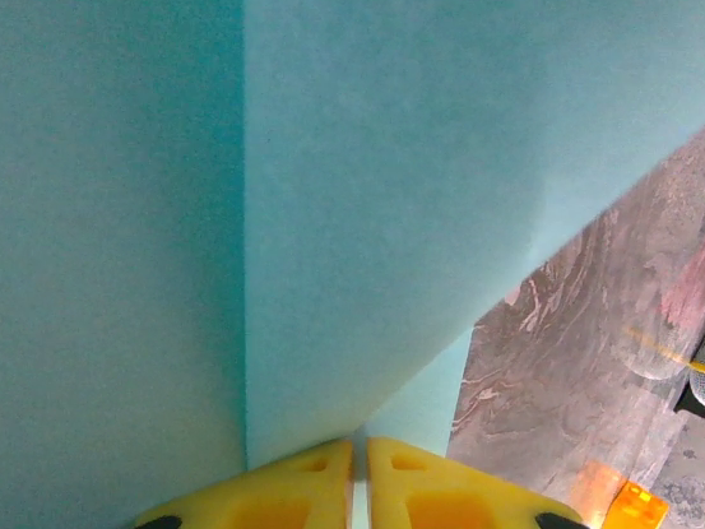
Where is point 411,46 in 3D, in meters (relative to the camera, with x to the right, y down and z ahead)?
(0.008, -0.029, 0.067)

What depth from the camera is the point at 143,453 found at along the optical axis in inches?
2.38

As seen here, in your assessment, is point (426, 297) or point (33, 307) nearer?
point (33, 307)

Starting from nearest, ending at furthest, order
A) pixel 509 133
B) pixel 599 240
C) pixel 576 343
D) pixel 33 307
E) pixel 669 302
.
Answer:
pixel 33 307 → pixel 509 133 → pixel 599 240 → pixel 576 343 → pixel 669 302

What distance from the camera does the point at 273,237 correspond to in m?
0.063

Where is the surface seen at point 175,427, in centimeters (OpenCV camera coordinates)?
(-2.3, 2.1, 6.3)

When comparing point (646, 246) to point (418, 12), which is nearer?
point (418, 12)

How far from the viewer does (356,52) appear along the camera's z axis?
0.201 ft

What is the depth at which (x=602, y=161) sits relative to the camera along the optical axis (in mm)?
125

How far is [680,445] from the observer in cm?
62.6

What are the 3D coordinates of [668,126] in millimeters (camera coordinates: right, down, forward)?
(90, -39, 143)

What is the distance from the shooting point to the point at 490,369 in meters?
0.124

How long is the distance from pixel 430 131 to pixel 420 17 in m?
0.016

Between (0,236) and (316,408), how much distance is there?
0.055 m

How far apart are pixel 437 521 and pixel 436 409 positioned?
4.3cm

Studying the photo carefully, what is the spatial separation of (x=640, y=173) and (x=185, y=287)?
0.456 feet

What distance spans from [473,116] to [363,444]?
6.3cm

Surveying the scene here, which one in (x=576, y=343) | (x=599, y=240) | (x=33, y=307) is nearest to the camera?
(x=33, y=307)

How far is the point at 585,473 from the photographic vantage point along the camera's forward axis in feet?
0.872

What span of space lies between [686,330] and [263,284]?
335 mm

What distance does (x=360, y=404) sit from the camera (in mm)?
93

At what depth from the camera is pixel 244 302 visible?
0.210 feet

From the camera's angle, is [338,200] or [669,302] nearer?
[338,200]
